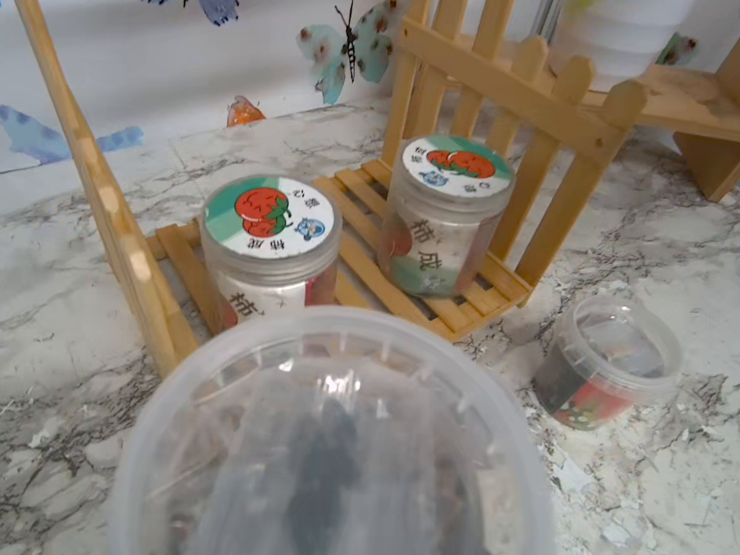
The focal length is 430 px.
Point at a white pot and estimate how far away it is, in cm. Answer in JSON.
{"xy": [620, 31], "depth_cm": 42.0}
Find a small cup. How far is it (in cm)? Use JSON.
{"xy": [611, 364], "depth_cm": 25.5}
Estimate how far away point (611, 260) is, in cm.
41.8
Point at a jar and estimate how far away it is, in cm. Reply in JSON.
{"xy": [453, 181], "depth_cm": 28.4}
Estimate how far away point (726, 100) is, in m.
0.487
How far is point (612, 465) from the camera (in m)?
0.286
